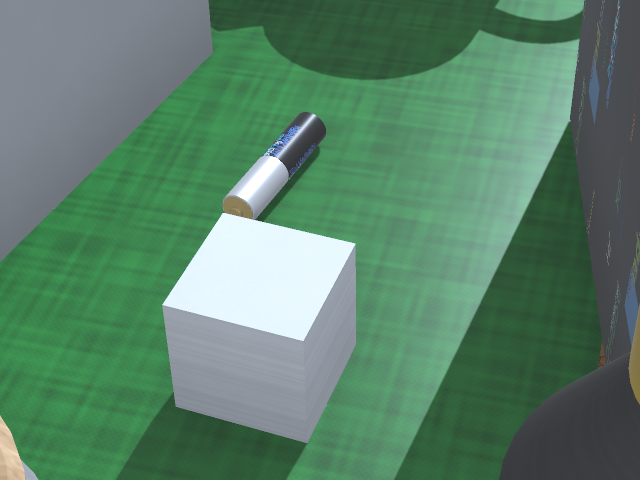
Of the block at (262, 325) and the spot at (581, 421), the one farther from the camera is the block at (262, 325).
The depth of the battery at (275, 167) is 0.391 metres.
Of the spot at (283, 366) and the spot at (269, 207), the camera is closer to the spot at (283, 366).
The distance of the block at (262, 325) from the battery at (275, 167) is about 0.092 metres.
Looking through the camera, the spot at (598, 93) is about 0.363 metres away.
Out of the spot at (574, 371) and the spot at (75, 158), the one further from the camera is the spot at (75, 158).
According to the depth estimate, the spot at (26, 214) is 0.382 metres from the camera.
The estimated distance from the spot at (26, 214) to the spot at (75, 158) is 0.024 metres.
